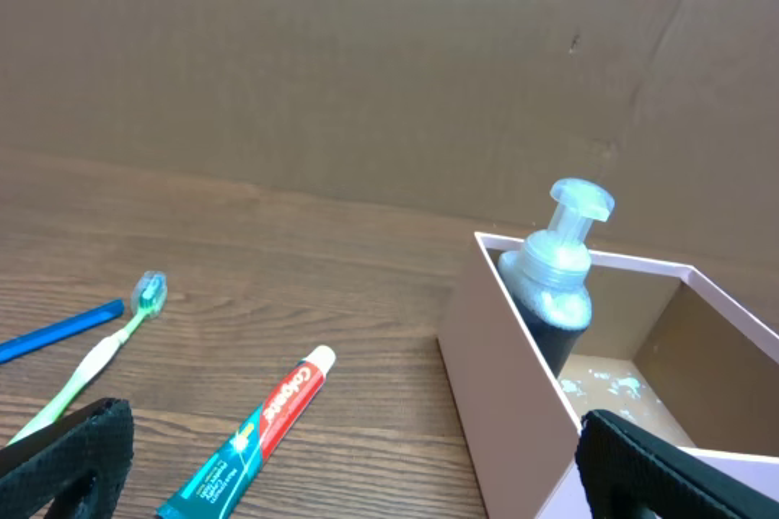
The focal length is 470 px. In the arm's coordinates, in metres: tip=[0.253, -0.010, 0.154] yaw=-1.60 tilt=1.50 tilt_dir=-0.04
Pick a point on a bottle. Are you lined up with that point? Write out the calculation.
Bottle: at (543, 268)
Where the gripper would land if lowered vertically: below the picture
Gap right in the picture ≈ 0.124 m
Gap up in the picture ≈ 0.174 m
Picture right, in the arm's axes = (cos(yaw), sin(yaw)) = (cos(-1.60), sin(-1.60)) = (-0.029, -1.000)
Picture up, in the arm's axes = (-sin(yaw), cos(yaw)) = (1.000, -0.029)
Move = gap right × picture right + gap up × picture up = 0.124 × (-0.029, -1.000) + 0.174 × (1.000, -0.029) = (0.170, -0.129) m
Goal = tip + move = (0.253, -0.010) + (0.170, -0.129) = (0.423, -0.139) m
Length of the move = √(0.170² + (-0.129)²) = 0.213 m
Lined up (within 0.02 m)? 0.213 ≥ 0.02, so no
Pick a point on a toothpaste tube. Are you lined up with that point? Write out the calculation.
Toothpaste tube: at (209, 496)
Where the gripper would land if lowered vertically: below the picture
Gap right in the picture ≈ -0.043 m
Gap up in the picture ≈ 0.080 m
Picture right, in the arm's axes = (cos(yaw), sin(yaw)) = (cos(-1.60), sin(-1.60)) = (-0.029, -1.000)
Picture up, in the arm's axes = (-sin(yaw), cos(yaw)) = (1.000, -0.029)
Move = gap right × picture right + gap up × picture up = -0.043 × (-0.029, -1.000) + 0.080 × (1.000, -0.029) = (0.081, 0.041) m
Goal = tip + move = (0.253, -0.010) + (0.081, 0.041) = (0.334, 0.031) m
Length of the move = √(0.081² + 0.041²) = 0.091 m
Lined up (within 0.02 m)? 0.091 ≥ 0.02, so no
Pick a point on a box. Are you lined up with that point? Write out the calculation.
Box: at (680, 362)
Where the gripper would land if lowered vertically: below the picture
Gap right in the picture ≈ 0.281 m
Gap up in the picture ≈ 0.206 m
Picture right, in the arm's axes = (cos(yaw), sin(yaw)) = (cos(-1.60), sin(-1.60)) = (-0.029, -1.000)
Picture up, in the arm's axes = (-sin(yaw), cos(yaw)) = (1.000, -0.029)
Move = gap right × picture right + gap up × picture up = 0.281 × (-0.029, -1.000) + 0.206 × (1.000, -0.029) = (0.198, -0.287) m
Goal = tip + move = (0.253, -0.010) + (0.198, -0.287) = (0.451, -0.297) m
Length of the move = √(0.198² + (-0.287)²) = 0.349 m
Lined up (within 0.02 m)? 0.349 ≥ 0.02, so no
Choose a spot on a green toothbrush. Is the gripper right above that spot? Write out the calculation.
Green toothbrush: at (147, 297)
Where the gripper would land if lowered vertically: below the picture
Gap right in the picture ≈ -0.127 m
Gap up in the picture ≈ 0.221 m
Picture right, in the arm's axes = (cos(yaw), sin(yaw)) = (cos(-1.60), sin(-1.60)) = (-0.029, -1.000)
Picture up, in the arm's axes = (-sin(yaw), cos(yaw)) = (1.000, -0.029)
Move = gap right × picture right + gap up × picture up = -0.127 × (-0.029, -1.000) + 0.221 × (1.000, -0.029) = (0.225, 0.121) m
Goal = tip + move = (0.253, -0.010) + (0.225, 0.121) = (0.478, 0.111) m
Length of the move = √(0.225² + 0.121²) = 0.255 m
Lined up (within 0.02 m)? 0.255 ≥ 0.02, so no
